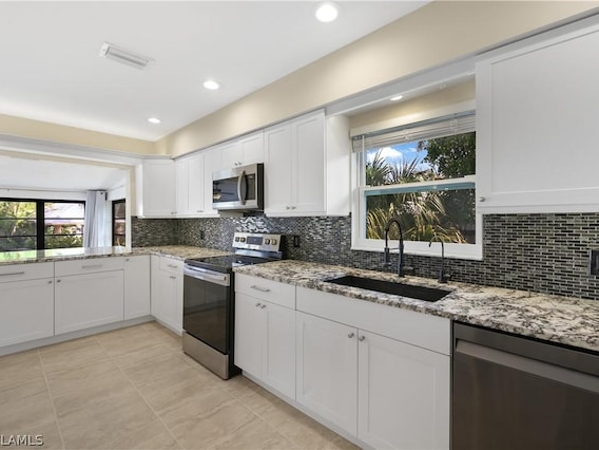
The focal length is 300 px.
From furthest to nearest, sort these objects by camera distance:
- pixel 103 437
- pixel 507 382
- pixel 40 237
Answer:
pixel 40 237
pixel 103 437
pixel 507 382

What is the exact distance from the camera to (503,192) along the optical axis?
1.45 m

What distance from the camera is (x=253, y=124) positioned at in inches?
113

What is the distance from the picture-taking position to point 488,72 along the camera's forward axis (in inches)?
59.0

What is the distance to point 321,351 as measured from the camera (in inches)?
71.8

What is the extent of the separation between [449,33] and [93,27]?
2.16 m

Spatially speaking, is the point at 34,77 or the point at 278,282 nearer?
the point at 278,282

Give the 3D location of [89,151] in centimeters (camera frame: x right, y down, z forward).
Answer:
(-261, -91, 381)

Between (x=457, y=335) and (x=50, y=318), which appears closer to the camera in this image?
(x=457, y=335)

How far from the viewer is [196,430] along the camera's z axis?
1884 millimetres

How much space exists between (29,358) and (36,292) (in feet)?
2.02

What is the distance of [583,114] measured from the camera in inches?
48.7

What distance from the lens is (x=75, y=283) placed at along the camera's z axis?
3.29 metres

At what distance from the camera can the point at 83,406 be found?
2.14 meters

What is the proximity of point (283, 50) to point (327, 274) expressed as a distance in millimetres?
1643

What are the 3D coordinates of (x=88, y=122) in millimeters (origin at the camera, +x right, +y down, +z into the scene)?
(-2546, -1241, 3696)

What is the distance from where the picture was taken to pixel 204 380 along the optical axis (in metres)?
2.45

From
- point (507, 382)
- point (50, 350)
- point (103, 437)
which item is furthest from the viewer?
point (50, 350)

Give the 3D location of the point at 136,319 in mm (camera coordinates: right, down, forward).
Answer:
(-2001, 1161, 3758)

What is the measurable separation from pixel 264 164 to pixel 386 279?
1547mm

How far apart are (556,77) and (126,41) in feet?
8.30

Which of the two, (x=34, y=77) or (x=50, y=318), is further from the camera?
(x=50, y=318)

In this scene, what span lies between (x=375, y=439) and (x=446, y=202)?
1.48 meters
